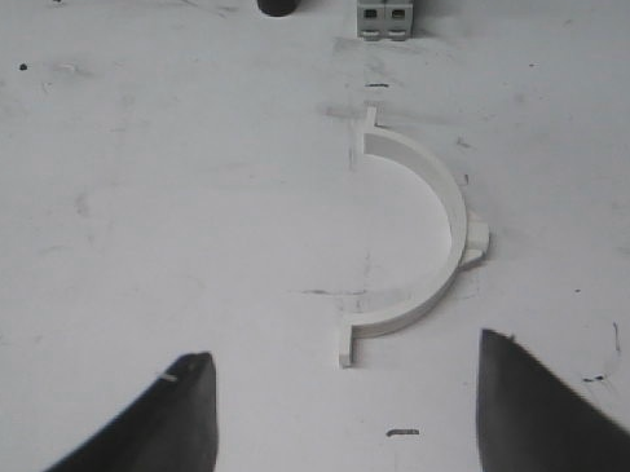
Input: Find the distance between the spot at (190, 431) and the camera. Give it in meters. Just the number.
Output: 0.099
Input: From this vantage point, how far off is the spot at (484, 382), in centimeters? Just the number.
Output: 11.1
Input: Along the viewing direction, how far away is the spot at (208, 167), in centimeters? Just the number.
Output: 38.3
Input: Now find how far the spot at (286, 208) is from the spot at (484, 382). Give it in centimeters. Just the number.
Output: 26.3
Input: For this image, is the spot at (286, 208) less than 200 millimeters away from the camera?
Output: no
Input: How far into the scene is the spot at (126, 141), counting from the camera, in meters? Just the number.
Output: 0.396
